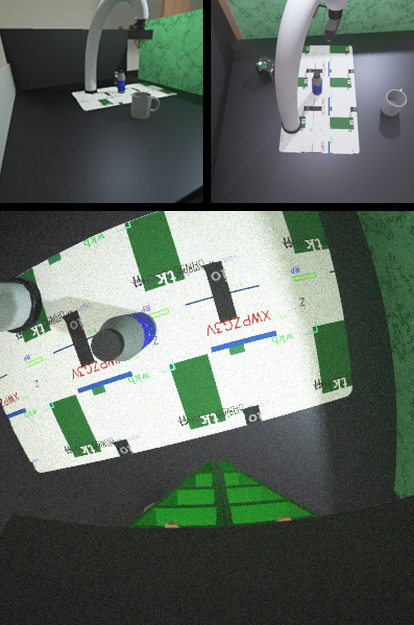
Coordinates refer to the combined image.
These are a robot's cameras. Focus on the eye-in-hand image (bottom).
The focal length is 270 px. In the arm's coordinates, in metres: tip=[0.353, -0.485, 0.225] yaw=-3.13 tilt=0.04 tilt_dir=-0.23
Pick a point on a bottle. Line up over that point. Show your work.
Bottle: pixel (125, 336)
Spot straight below the gripper: (206, 353)
Offset right in the image ≈ -0.080 m
Offset up in the image ≈ 0.044 m
Image right, in the arm's axes = (cos(yaw), sin(yaw)) = (cos(-3.13), sin(-3.13)) = (-1.000, -0.012)
Image up, in the arm's axes = (-sin(yaw), cos(yaw)) = (0.012, -1.000)
Move = offset right × image right + offset up × image up = -0.080 × (-1.000, -0.012) + 0.044 × (0.012, -1.000) = (0.081, -0.043) m
New position = tip + move = (0.353, -0.485) + (0.081, -0.043) = (0.434, -0.528) m
Length of the move = √(0.081² + (-0.043)²) = 0.092 m
Lined up to begin with (within 0.02 m)? 0.092 ≥ 0.02, so no
